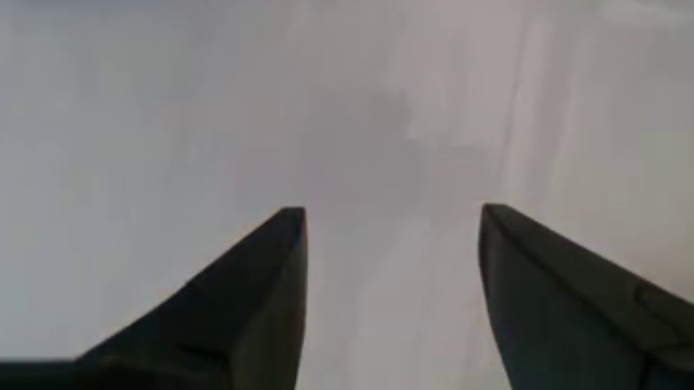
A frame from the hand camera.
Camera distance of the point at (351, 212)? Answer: Approx. 0.236 m.
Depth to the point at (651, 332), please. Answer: Approx. 0.064 m.
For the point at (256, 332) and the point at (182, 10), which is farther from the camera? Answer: The point at (182, 10).
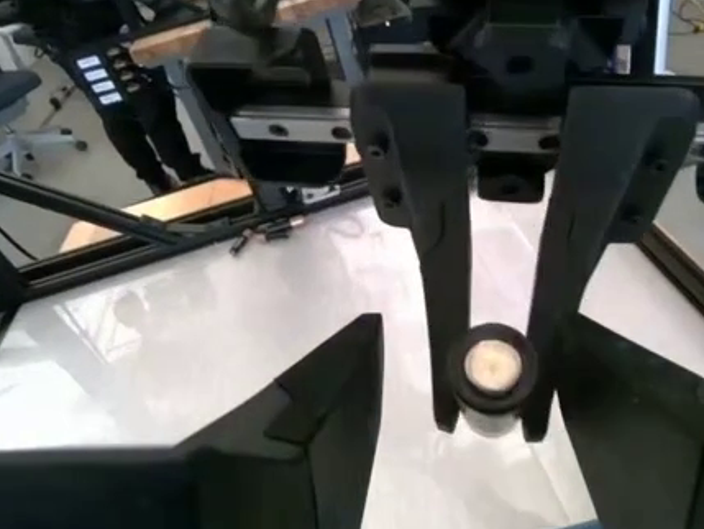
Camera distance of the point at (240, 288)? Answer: Approx. 0.649 m.
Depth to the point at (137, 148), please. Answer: Approx. 2.058 m.
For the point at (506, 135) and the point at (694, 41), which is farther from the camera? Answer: The point at (694, 41).
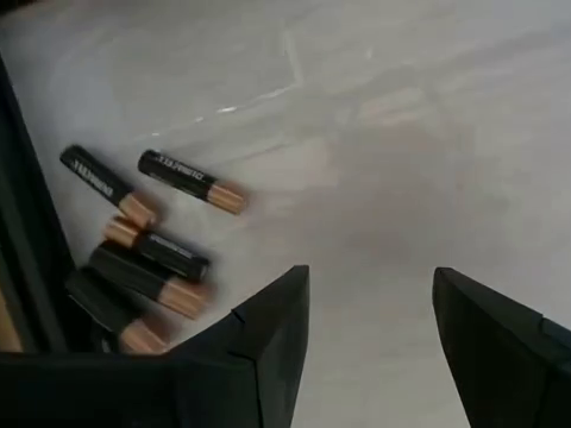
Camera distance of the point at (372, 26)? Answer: Approx. 0.138 m.
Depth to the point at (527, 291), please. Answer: Approx. 0.139 m.
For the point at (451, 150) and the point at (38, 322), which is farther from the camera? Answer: The point at (38, 322).
